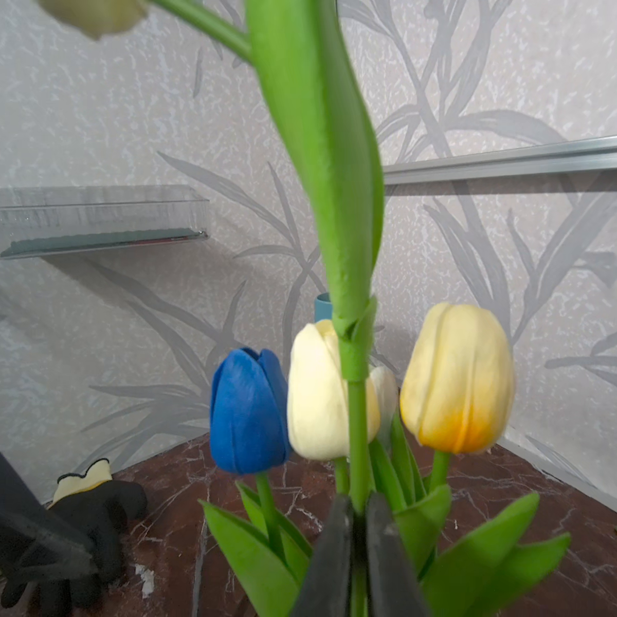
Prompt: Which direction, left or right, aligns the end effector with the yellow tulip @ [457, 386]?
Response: Right, that's it.

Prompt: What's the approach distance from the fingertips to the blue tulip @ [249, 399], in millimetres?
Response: About 35 millimetres along the axis.

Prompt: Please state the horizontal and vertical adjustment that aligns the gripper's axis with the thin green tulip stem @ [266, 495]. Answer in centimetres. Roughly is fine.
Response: You'd move 4 centimetres left and 4 centimetres down.

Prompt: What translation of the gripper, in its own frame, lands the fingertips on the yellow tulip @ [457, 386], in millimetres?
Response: It's 29 millimetres right, 24 millimetres up and 19 millimetres forward.

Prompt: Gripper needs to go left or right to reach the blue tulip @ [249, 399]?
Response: For the blue tulip @ [249, 399], it's left.

